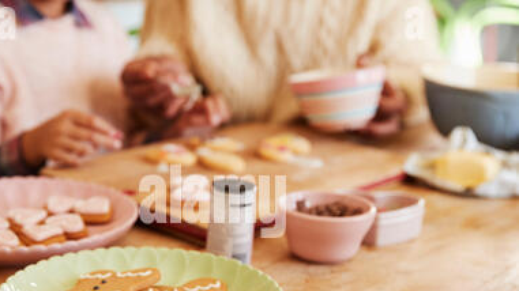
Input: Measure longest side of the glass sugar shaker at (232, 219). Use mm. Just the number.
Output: 77
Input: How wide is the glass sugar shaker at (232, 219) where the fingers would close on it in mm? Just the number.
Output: 42
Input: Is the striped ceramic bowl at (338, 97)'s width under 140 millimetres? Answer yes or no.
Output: Yes
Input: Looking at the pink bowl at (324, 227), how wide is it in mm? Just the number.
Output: 82
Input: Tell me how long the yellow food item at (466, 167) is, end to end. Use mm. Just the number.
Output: 79
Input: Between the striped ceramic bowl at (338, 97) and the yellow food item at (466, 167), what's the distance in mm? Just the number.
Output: 197
